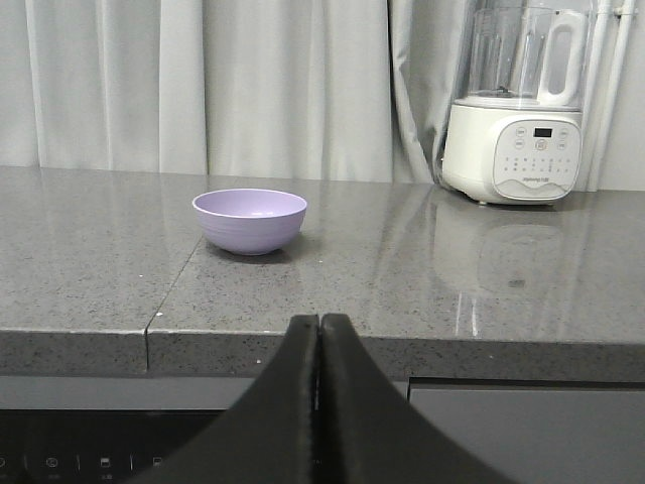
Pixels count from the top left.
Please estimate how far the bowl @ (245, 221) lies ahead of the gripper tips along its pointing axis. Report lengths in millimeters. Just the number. 395
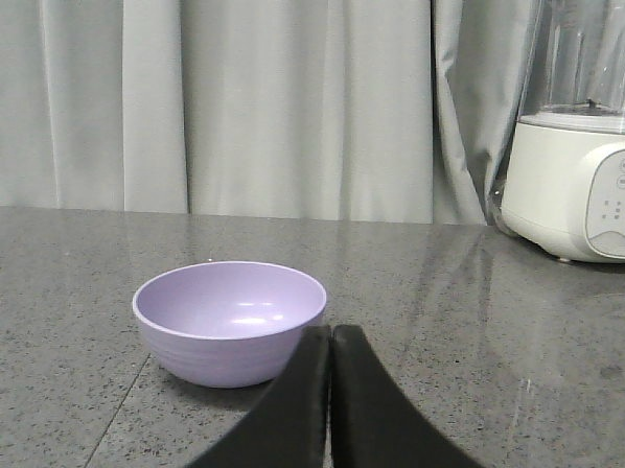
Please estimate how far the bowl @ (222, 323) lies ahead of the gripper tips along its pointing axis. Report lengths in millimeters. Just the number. 258
